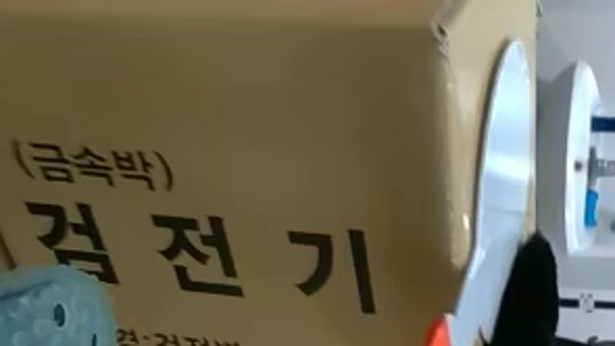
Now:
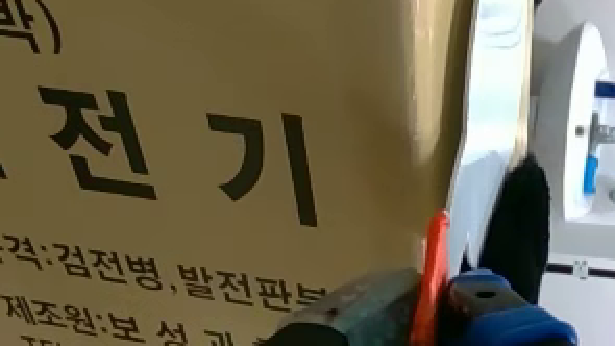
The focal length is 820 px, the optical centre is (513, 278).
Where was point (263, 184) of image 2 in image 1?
[332, 282]
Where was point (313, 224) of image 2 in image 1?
[372, 311]
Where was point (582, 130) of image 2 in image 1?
[581, 165]
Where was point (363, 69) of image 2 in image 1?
[412, 196]
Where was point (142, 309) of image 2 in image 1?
out of view
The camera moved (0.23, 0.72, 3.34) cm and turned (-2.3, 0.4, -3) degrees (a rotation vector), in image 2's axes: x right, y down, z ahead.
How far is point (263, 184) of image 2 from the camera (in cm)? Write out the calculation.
Same point in image 1: (332, 282)
Lens distortion: small
Corrected for the turn = (332, 282) rotated by (2.3, -0.4, 3) degrees = (327, 239)
Parallax in x = 327 - 263 = 64 px
Pixels from centre = 327 - 513 = -186 px
Depth = (focal length * move right - pixels from centre * move ahead) / parallax = (820 * 0.23 - (-186) * 3.34) / 64 = (188.6 - (-621.24)) / 64 = 809.84 / 64 = 12.7 cm
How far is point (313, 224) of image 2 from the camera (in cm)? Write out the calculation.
Same point in image 1: (372, 311)
Lens distortion: small
Corrected for the turn = (372, 311) rotated by (2.3, -0.4, 3) degrees = (366, 271)
Parallax in x = 366 - 313 = 53 px
Pixels from centre = 366 - 513 = -147 px
Depth = (focal length * move right - pixels from centre * move ahead) / parallax = (820 * 0.23 - (-147) * 3.34) / 53 = (188.6 - (-490.98)) / 53 = 679.58 / 53 = 12.8 cm
